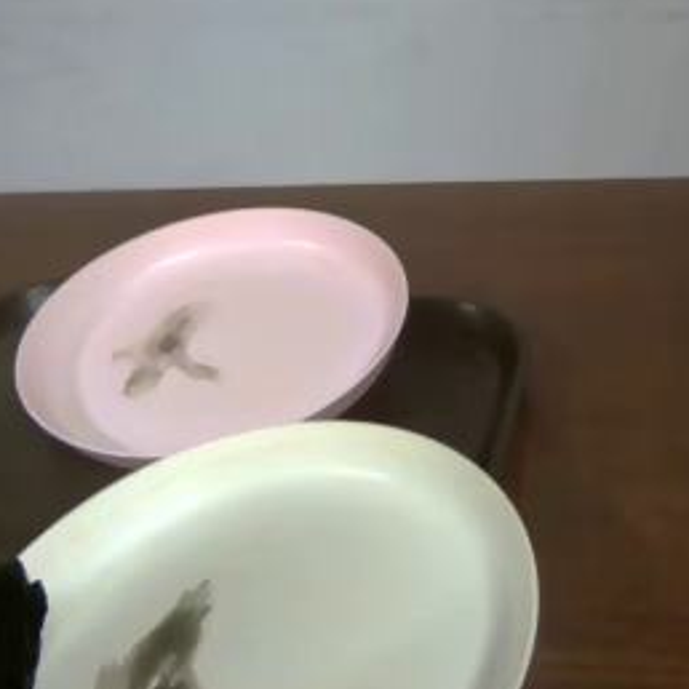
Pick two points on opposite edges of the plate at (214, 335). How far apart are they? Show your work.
Actual size ≈ 18.9 cm
Edge pixels: (18, 380), (403, 281)
Size in the image = √((403 − 18)² + (380 − 281)²) = 398 px
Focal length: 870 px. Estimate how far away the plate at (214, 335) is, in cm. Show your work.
Depth = focal length × actual size / size in the image = 870 × 18.9 / 398 = 41.3 cm
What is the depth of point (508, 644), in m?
0.258
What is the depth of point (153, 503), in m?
0.329
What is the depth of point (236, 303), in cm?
46.7
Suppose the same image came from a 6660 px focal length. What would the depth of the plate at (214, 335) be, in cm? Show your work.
Depth = focal length × actual size / size in the image = 6660 × 18.9 / 398 = 316.3 cm
